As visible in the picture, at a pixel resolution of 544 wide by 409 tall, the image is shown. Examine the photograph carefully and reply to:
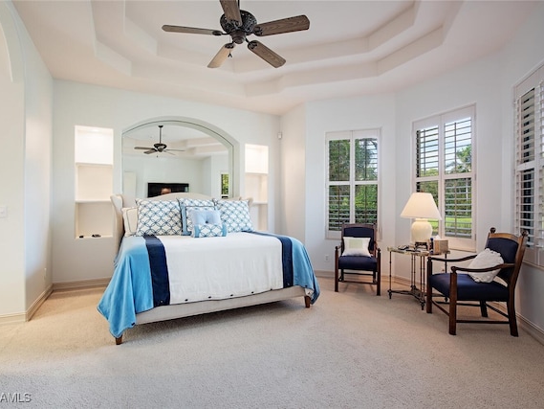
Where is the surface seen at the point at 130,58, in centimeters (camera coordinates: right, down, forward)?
(-179, -184, 402)

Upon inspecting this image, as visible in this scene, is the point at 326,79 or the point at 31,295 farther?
the point at 326,79

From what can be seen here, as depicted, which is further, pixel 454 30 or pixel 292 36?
pixel 292 36

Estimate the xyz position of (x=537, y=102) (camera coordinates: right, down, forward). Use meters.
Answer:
(2.30, -0.89, 2.77)

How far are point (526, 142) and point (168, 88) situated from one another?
4278 mm

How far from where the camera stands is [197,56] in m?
4.22

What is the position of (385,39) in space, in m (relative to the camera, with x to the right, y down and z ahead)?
(1.28, -1.86, 3.60)

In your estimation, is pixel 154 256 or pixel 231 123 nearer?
pixel 154 256

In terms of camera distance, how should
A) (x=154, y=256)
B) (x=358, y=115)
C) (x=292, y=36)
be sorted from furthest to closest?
(x=358, y=115) > (x=292, y=36) > (x=154, y=256)

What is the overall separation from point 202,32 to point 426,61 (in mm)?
2632

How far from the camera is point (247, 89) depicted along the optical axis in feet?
16.2

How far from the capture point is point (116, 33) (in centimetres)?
342

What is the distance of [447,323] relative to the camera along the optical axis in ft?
10.1

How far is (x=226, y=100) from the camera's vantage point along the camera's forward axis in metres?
5.00

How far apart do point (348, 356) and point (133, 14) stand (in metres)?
3.85

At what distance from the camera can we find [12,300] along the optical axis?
2.99 metres

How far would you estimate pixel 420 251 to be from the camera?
356 cm

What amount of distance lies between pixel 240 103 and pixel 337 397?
4396 mm

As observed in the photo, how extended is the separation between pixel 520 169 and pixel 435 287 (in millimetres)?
1397

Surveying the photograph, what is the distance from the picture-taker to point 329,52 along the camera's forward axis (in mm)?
4019

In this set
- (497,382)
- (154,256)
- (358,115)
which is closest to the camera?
(497,382)

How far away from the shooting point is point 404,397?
189cm

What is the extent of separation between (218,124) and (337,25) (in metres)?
2.44
